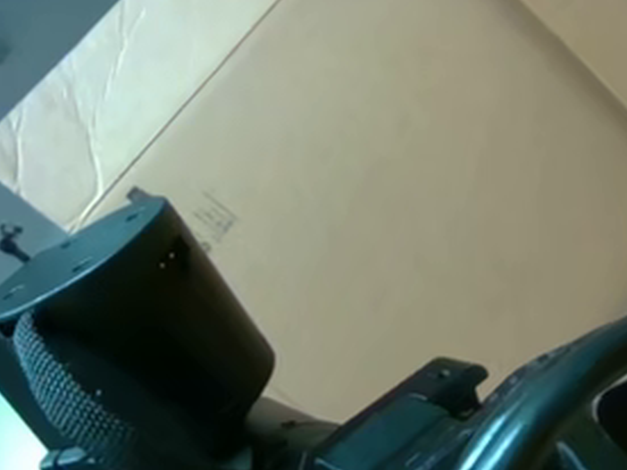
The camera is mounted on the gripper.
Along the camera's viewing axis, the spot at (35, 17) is 370.9 centimetres out.
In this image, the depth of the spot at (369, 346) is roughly 102.2 centimetres.
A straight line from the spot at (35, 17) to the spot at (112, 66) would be 298.2 centimetres long.
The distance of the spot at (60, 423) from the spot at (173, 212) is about 6.4 centimetres.
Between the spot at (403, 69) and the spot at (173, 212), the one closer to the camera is the spot at (173, 212).
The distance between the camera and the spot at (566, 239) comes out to 104.7 centimetres.
